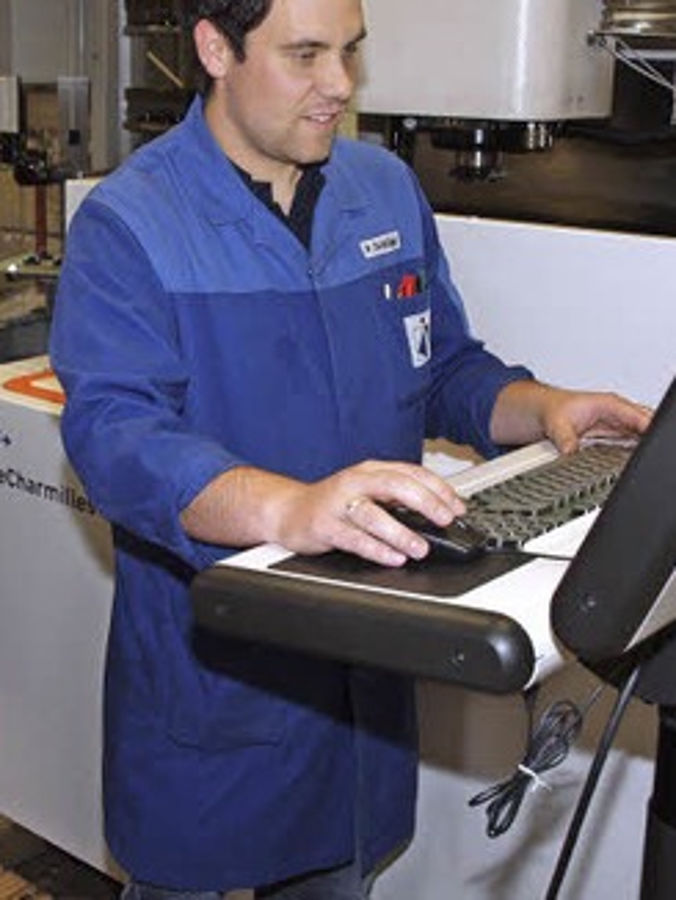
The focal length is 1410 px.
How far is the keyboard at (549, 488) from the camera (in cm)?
104.2
